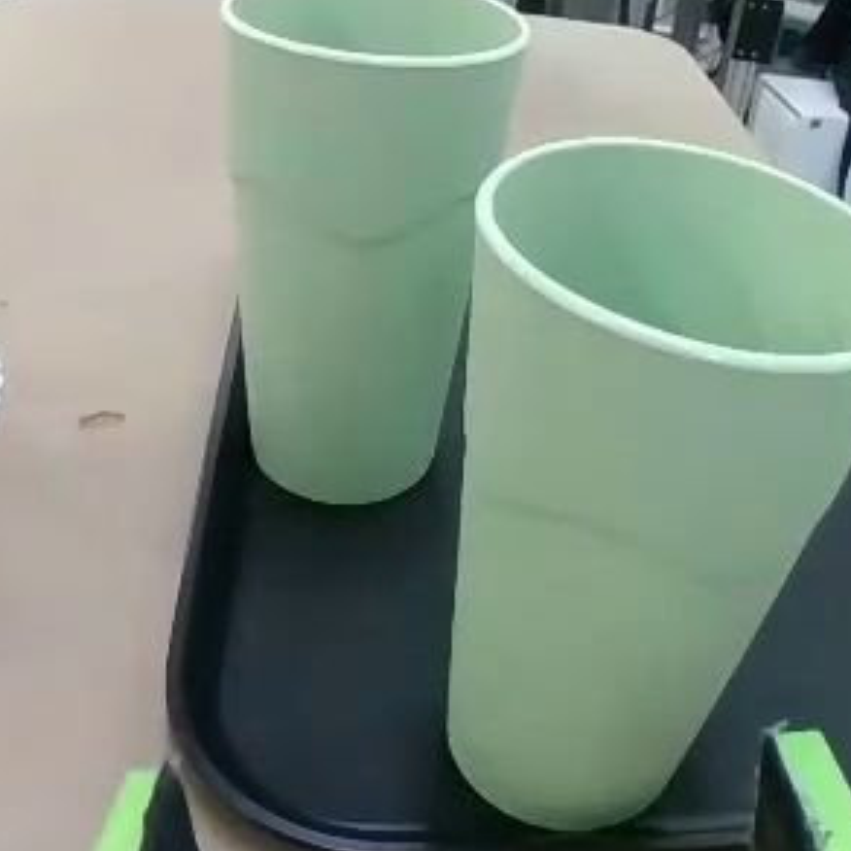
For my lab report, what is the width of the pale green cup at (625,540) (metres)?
0.072
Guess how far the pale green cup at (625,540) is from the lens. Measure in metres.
0.187
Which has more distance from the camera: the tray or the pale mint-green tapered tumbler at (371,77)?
tray
